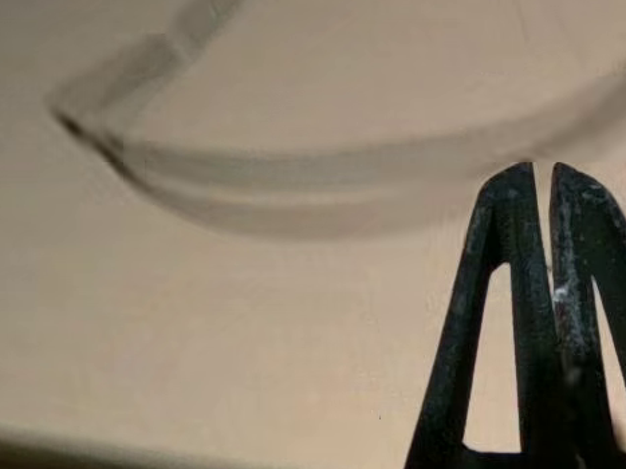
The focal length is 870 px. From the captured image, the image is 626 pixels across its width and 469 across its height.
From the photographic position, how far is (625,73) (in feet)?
1.27

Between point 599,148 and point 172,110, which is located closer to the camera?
point 599,148

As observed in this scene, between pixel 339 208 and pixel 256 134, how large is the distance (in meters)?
0.07

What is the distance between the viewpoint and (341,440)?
33.9cm

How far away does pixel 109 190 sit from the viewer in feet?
1.45

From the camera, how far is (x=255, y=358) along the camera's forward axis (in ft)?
1.21

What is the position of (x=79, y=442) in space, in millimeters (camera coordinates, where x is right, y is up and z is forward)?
(-95, -86, 380)

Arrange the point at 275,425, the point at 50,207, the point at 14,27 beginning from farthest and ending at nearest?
the point at 14,27, the point at 50,207, the point at 275,425

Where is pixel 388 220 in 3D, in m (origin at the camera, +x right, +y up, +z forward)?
(0.033, 0.007, 0.382)

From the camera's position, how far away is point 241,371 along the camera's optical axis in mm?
367

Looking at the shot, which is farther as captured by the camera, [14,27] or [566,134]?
[14,27]

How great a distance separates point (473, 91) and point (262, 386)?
0.17m

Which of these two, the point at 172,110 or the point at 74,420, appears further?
the point at 172,110

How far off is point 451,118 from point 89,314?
18.5cm

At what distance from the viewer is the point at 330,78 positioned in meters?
0.44

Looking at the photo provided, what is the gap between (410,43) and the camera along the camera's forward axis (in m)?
0.44

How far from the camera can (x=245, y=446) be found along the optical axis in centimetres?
35.2

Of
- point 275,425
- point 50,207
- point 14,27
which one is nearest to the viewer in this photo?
point 275,425

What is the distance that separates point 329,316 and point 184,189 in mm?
106

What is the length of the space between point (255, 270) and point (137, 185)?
0.283ft

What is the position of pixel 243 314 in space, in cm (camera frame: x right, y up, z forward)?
(-2.9, -3.3, 37.9)

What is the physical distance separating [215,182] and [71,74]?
5.15 inches

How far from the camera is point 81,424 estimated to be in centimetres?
38.3
